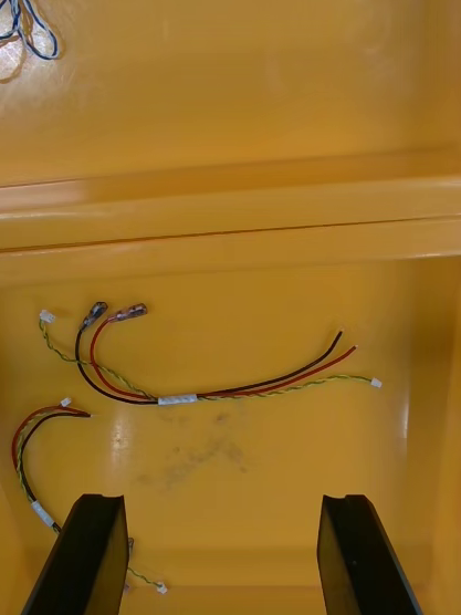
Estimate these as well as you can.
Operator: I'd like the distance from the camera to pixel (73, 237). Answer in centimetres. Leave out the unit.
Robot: 16.9
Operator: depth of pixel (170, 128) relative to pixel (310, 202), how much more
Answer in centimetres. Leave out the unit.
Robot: 5.0
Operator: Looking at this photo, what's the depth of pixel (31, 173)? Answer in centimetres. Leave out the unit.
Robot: 22.2
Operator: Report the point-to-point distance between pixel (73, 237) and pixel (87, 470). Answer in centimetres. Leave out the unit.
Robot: 18.9
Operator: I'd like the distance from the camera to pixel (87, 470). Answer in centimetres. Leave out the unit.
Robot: 29.4
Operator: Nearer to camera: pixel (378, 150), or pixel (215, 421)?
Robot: pixel (378, 150)
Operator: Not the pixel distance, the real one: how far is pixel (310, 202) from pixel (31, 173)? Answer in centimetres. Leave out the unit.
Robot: 14.9
